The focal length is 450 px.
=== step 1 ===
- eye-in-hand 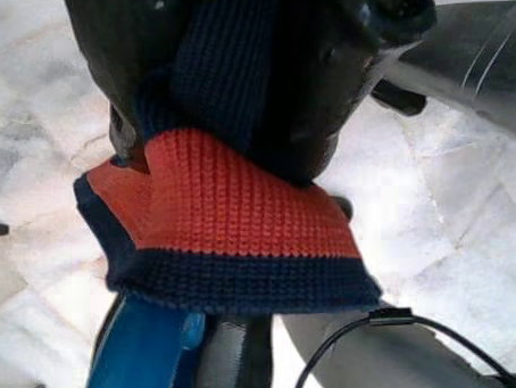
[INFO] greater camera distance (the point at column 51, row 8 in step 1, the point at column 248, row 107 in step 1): the point at column 51, row 8 in step 1
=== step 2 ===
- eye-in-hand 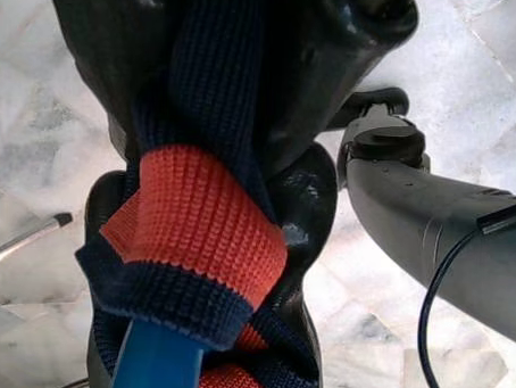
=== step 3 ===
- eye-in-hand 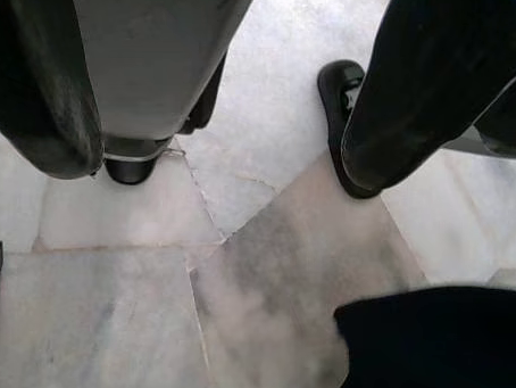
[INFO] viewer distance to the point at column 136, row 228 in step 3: 0.58 meters
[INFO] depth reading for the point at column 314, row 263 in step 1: 0.06 meters
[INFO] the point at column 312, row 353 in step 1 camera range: 0.39 meters
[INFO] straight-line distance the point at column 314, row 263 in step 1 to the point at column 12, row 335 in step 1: 1.12 meters
